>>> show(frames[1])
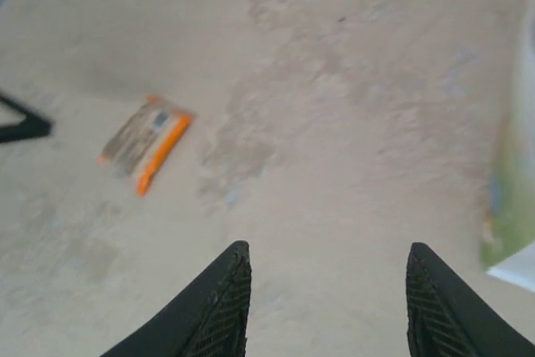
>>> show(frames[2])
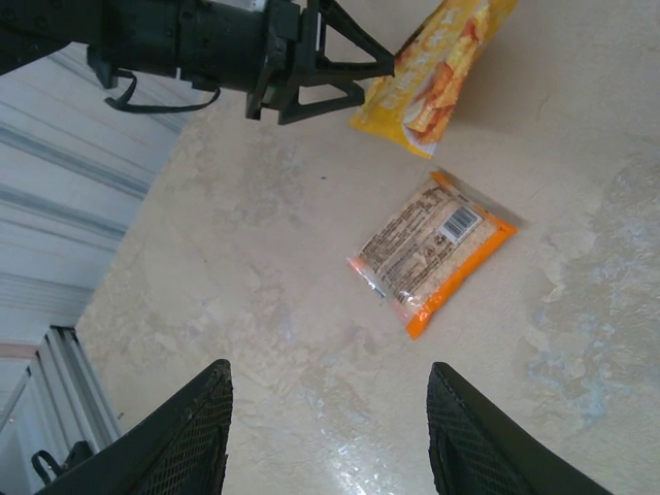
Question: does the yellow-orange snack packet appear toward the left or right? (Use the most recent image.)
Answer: right

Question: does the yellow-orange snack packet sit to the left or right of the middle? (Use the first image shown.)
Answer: left

